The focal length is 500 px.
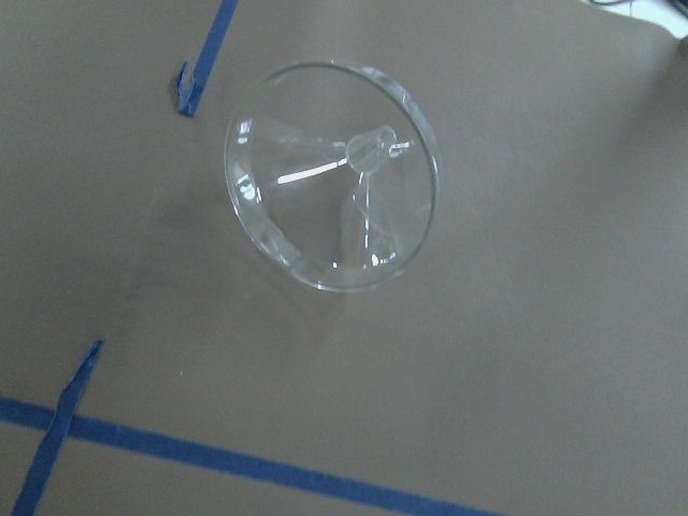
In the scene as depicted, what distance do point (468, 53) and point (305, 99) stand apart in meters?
0.137

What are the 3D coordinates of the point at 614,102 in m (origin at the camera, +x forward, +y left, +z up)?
(0.394, -0.214, 0.125)

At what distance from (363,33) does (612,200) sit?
21.5 centimetres

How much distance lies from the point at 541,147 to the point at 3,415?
0.362m

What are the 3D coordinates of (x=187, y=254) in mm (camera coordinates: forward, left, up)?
(275, 86, 3)

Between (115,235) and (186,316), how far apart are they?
59 millimetres

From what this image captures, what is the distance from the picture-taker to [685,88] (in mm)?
419

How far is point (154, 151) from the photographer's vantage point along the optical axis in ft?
0.950

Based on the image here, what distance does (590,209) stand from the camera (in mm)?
353

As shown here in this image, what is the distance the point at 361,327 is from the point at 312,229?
6.5 cm

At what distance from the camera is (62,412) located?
0.772ft

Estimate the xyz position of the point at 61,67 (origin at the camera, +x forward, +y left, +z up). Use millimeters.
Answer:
(293, 167, 114)

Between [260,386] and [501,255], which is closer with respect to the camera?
[260,386]

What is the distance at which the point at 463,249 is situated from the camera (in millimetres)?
318

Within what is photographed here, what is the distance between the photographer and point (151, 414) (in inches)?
9.61

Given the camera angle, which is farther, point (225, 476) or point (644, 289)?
point (644, 289)

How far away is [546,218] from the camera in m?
0.341

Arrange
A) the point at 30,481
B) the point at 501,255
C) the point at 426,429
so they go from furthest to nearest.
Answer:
the point at 501,255 → the point at 426,429 → the point at 30,481

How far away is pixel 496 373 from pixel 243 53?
0.845ft

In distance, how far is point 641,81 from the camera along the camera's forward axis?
1.342ft

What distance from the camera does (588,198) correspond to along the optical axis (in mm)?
356

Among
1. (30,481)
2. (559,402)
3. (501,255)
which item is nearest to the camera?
(30,481)

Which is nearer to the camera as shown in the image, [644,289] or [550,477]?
[550,477]
